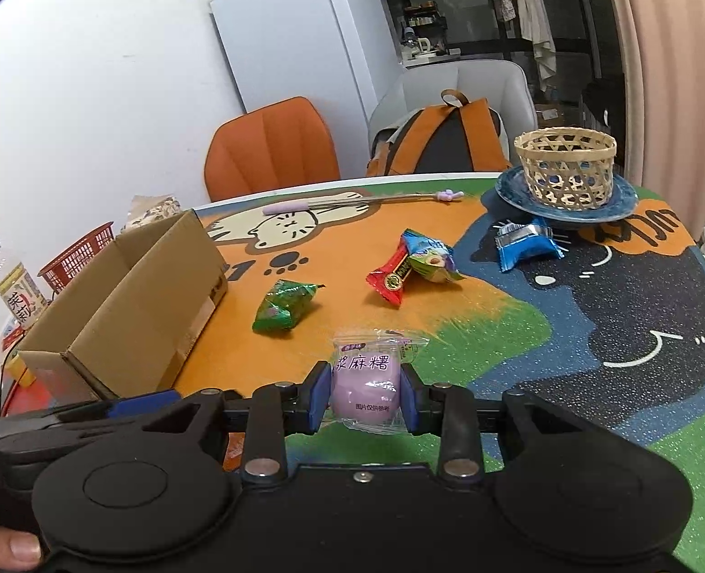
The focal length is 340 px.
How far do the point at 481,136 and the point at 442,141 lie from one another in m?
0.092

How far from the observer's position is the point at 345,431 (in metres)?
0.190

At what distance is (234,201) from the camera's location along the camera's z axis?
673 mm

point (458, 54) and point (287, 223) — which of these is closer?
point (287, 223)

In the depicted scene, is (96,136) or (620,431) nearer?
(620,431)

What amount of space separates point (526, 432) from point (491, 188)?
394 millimetres

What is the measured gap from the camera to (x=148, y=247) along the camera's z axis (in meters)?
0.351

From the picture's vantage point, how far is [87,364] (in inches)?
6.91

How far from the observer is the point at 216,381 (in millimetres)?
256

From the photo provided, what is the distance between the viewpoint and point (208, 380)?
10.19 inches

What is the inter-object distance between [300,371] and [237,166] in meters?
1.059

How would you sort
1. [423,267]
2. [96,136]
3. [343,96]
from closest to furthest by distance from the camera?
[423,267], [96,136], [343,96]

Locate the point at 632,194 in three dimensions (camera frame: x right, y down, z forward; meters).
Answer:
(0.290, -0.097, 0.254)

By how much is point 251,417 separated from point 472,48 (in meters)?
3.299

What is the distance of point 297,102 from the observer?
1.032 meters

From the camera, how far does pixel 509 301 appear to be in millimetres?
238

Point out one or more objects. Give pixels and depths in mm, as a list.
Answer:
- blue-green packet [429, 256]: 260 mm
- blue packet [526, 247]: 253 mm
- woven basket [567, 166]: 247 mm
- green packet [285, 304]: 268 mm
- red basket [76, 256]: 536 mm
- blue plate [513, 188]: 324 mm

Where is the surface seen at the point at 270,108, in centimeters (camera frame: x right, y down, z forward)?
(-29.9, -63.6, 107.6)
